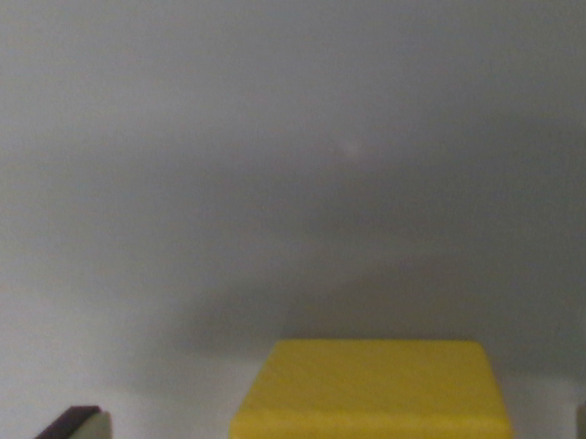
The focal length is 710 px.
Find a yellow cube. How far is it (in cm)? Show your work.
Pixel: (373, 392)
Endpoints: (250, 389), (500, 389)
Span in pixels = 500 − 250 = 250 px
True span ≈ 4.8 cm
Distance from the camera = focal length × true span ÷ span in pixels = 710 × 4.8 ÷ 250 = 13.6 cm
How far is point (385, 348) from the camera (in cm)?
15.9
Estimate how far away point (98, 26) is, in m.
0.16
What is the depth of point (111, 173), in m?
0.16
